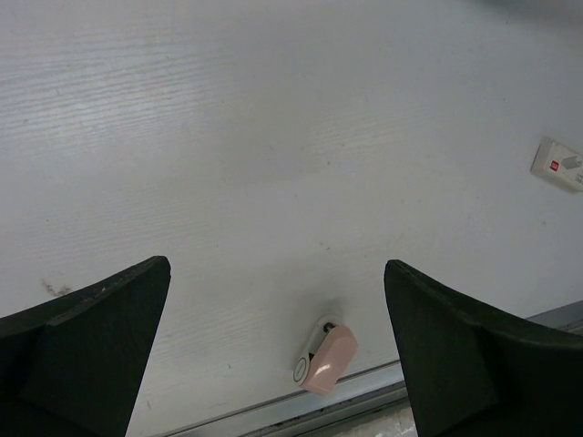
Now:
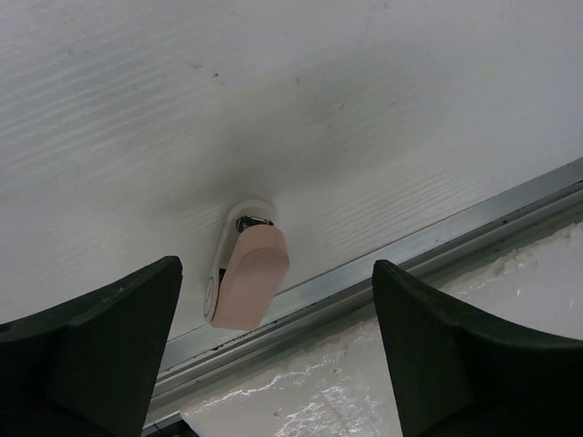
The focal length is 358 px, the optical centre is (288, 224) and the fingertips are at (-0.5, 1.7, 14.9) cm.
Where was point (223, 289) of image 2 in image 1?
[314, 364]
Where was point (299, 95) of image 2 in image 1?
[365, 262]
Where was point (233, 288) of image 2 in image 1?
[323, 360]
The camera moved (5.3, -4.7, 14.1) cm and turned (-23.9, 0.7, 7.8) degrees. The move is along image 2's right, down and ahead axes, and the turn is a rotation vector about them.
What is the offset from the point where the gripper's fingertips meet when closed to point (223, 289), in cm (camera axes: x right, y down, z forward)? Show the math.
Match in image 1: (314, 364)
Lens distortion: small
Corrected for the turn = (314, 364) rotated by (23.9, -0.7, -7.8) degrees = (316, 204)
Disparity in x = 316 − 223 = 93 px
Pixels from centre = 316 − 288 = 28 px
Depth = (focal length × move right − pixels from centre × move ahead) / disparity = (358 × 5.3 − 28 × 14.1) / 93 = (1897.4 − 394.8) / 93 = 1502.6 / 93 = 16.2 cm
Right of the camera = (x − centre x) × depth / focal length = (223 − 288) × 16.2 / 358 = -2.9 cm
Down from the camera = (y − centre y) × depth / focal length = (289 − 224) × 16.2 / 358 = 2.9 cm
From the fingertips = (right, down, depth) − fingertips = (-2.9, 2.9, 16.2) − (-0.5, 1.7, 14.9) = (-2.4, 1.2, 1.3) cm
Is that point where the fingertips would close? maybe
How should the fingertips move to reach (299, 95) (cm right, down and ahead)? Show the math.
Match in image 1: (365, 262)
Lens distortion: small
Corrected for the turn = (365, 262) rotated by (23.9, -0.7, -7.8) degrees = (358, 98)
Disparity in x = 358 − 299 = 59 px
Pixels from centre = 358 − 288 = 70 px
Depth = (focal length × move right − pixels from centre × move ahead) / disparity = (358 × 5.3 − 70 × 14.1) / 59 = (1897.4 − 987) / 59 = 910.4 / 59 = 15.4 cm
Right of the camera = (x − centre x) × depth / focal length = (299 − 288) × 15.4 / 358 = 0.5 cm
Down from the camera = (y − centre y) × depth / focal length = (95 − 224) × 15.4 / 358 = -5.5 cm
From the fingertips = (right, down, depth) − fingertips = (0.5, -5.5, 15.4) − (-0.5, 1.7, 14.9) = (1.0, -7.2, 0.5) cm
Is that point where the fingertips would close? no
